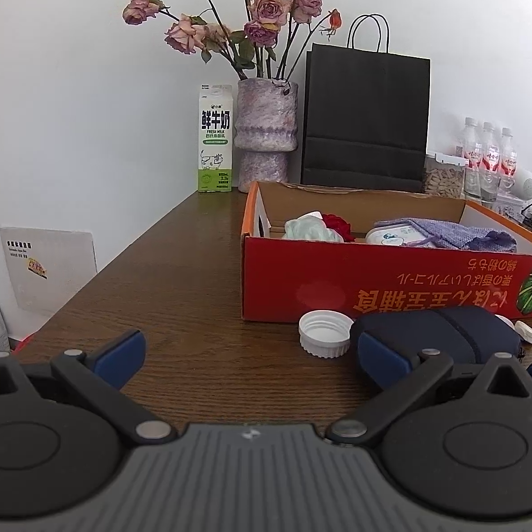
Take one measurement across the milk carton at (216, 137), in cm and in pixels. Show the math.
True size ≈ 7.0 cm
Opposite edges: (198, 137), (232, 138)
Size in pixels = √((232 - 198)² + (138 - 137)²) = 34 px
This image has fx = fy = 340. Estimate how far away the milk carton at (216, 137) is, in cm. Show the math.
Depth = focal length · true size / size in pixels = 340 · 7.0 / 34 = 70.0 cm
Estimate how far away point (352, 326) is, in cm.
21.7
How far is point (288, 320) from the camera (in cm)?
25.7
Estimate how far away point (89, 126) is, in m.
0.78
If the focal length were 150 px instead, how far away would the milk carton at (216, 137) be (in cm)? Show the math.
Depth = focal length · true size / size in pixels = 150 · 7.0 / 34 = 30.9 cm
